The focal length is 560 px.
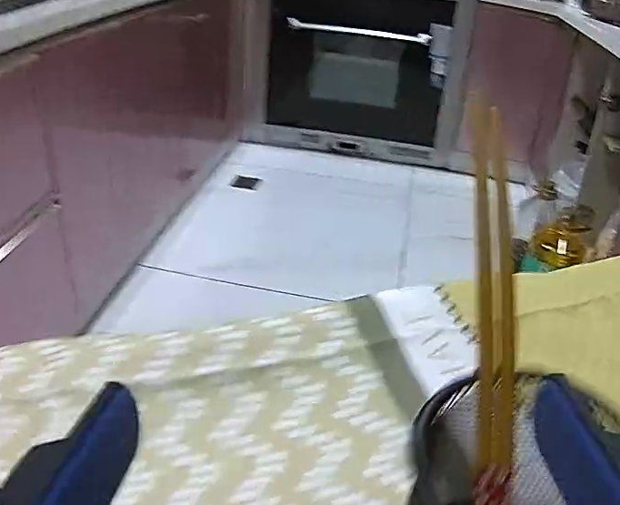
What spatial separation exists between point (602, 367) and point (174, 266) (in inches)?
57.24

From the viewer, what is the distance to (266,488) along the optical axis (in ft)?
0.85

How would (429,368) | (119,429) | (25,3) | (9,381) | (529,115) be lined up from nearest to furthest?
(119,429) < (9,381) < (429,368) < (25,3) < (529,115)

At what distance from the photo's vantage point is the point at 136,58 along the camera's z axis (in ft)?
4.46

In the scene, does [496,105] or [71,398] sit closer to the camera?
[71,398]

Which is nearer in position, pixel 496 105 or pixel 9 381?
pixel 9 381

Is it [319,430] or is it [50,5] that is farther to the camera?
[50,5]

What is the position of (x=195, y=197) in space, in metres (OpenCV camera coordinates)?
(-0.419, -0.198, 2.019)

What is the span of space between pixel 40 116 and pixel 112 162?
353mm

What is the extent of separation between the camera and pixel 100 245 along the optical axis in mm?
1359

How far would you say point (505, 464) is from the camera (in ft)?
0.62

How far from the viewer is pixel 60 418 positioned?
0.27 m

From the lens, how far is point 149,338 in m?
0.32

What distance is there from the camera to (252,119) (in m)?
2.43

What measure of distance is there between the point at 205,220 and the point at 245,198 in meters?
0.21

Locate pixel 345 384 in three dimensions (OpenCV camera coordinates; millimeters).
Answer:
(20, 76, 317)

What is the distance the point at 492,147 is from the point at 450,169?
225.4cm

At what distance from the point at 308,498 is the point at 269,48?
223.8cm

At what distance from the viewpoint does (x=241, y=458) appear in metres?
0.27

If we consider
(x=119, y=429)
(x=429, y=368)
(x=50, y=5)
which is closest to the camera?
(x=119, y=429)

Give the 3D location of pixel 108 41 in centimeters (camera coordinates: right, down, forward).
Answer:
(-48.2, -49.4, 120.1)

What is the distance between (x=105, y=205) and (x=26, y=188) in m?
0.35

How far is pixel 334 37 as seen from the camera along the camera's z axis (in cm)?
218.9
